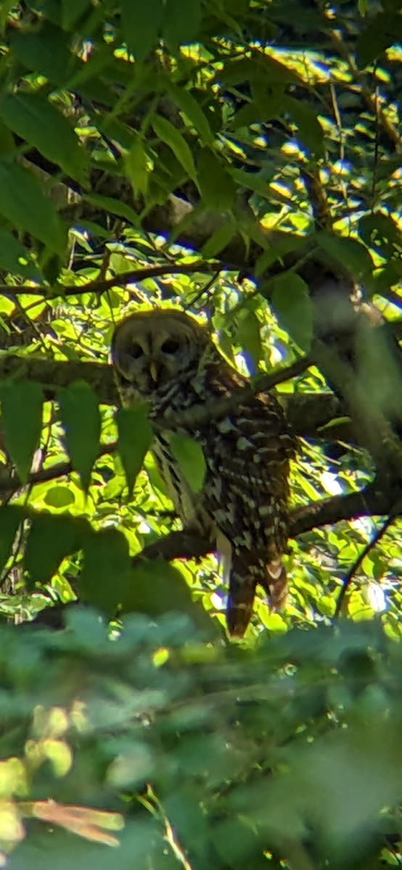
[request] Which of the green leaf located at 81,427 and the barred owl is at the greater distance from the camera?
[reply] The barred owl
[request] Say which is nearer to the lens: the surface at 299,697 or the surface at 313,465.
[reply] The surface at 299,697
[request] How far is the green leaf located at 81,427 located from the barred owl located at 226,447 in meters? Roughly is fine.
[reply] Approximately 0.9 m
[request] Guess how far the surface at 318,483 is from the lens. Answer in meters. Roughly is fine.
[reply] Approximately 2.7 m
